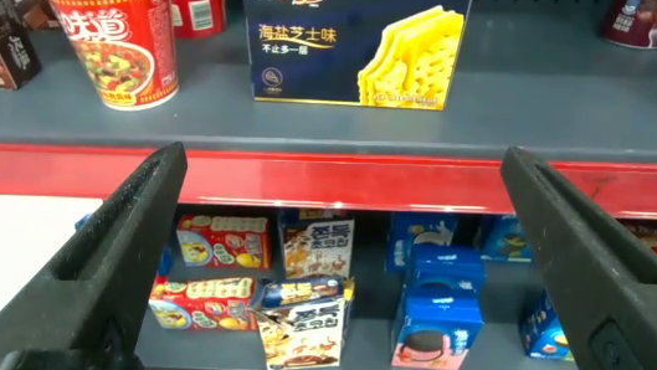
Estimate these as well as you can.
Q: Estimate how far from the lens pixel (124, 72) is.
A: 30.5 cm from the camera.
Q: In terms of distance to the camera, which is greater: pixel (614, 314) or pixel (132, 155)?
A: Pixel (132, 155), it's more distant.
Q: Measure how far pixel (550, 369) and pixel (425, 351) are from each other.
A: Roughly 19.7 cm.
